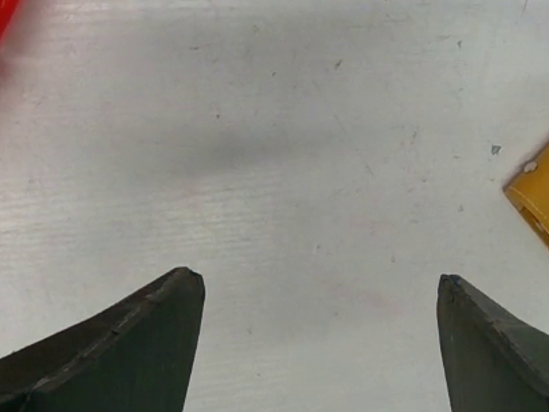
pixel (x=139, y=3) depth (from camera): 21.7cm.
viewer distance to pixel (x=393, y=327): 28.0cm.
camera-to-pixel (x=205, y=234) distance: 24.8cm.
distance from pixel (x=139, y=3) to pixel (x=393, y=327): 18.0cm.
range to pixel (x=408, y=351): 28.6cm.
